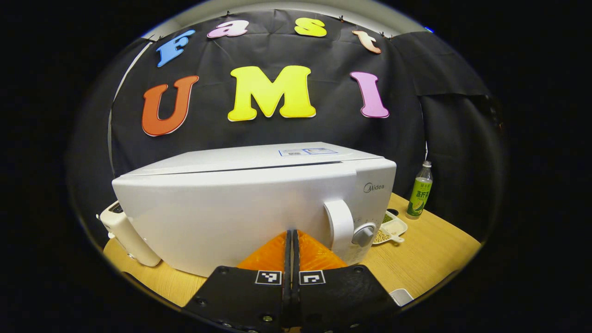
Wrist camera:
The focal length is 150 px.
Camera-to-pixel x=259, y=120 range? 0.512m.
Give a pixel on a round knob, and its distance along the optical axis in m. x=364, y=235, 0.152m
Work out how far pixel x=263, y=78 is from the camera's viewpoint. 0.475m.
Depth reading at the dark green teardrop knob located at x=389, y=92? I can't tell, because I don't see any dark green teardrop knob.
